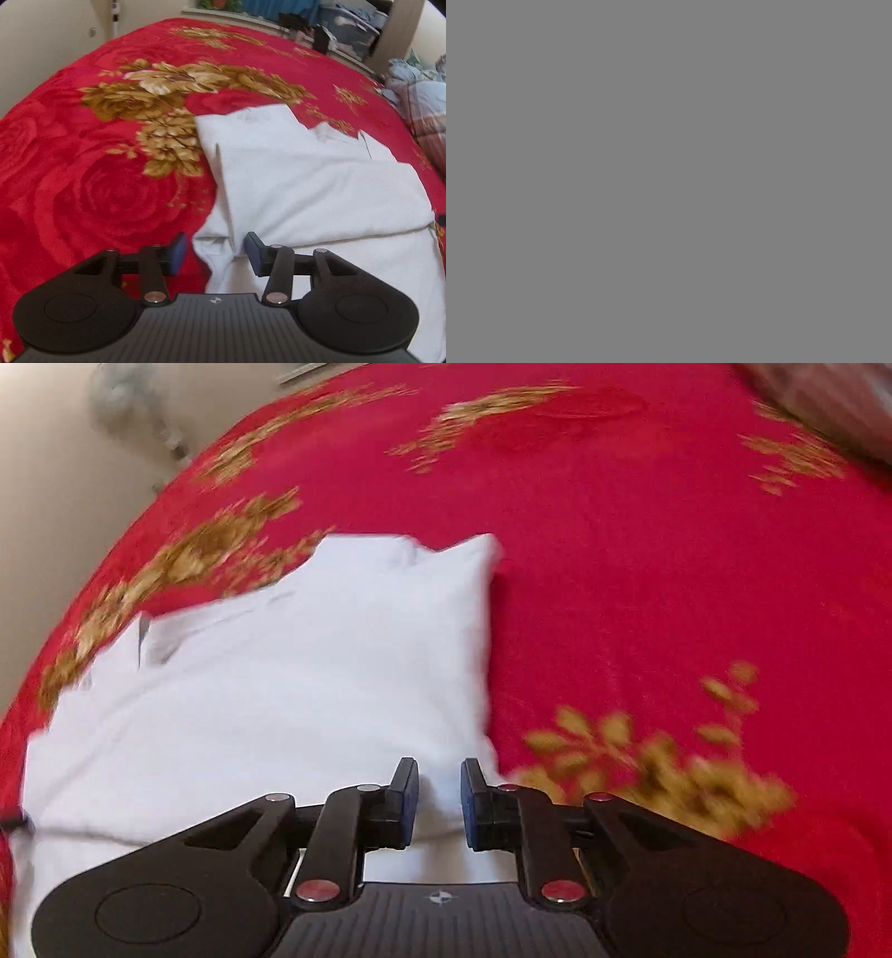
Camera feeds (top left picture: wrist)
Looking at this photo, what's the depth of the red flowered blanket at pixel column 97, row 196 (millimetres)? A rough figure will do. 180 mm
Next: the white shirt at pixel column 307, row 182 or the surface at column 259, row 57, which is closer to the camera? the white shirt at pixel column 307, row 182
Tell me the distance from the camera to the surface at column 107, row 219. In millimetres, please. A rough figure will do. 168 mm
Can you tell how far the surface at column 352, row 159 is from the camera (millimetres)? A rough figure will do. 288 mm
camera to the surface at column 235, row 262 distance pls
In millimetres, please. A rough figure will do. 160 mm
